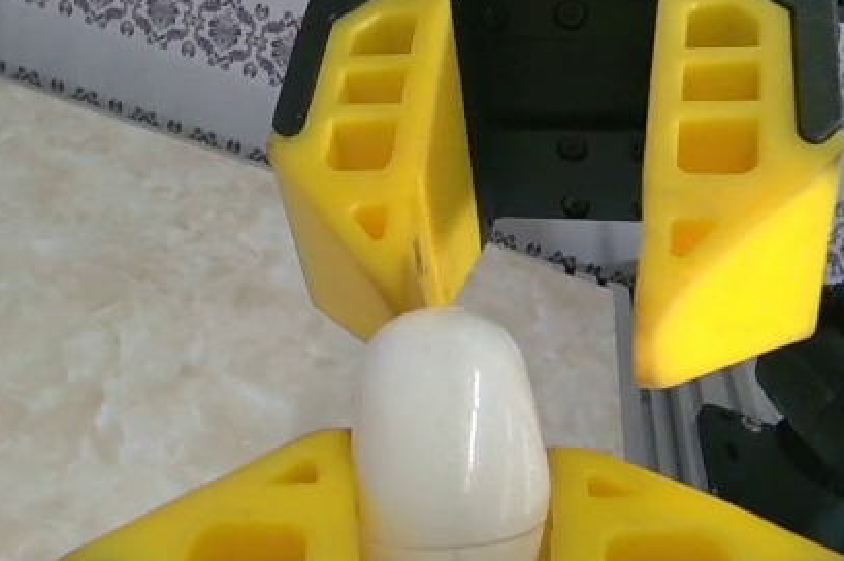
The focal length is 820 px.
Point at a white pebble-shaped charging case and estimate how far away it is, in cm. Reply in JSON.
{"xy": [448, 432], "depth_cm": 7.6}
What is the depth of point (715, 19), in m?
0.13
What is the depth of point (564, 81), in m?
0.17
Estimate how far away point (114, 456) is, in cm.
38.1
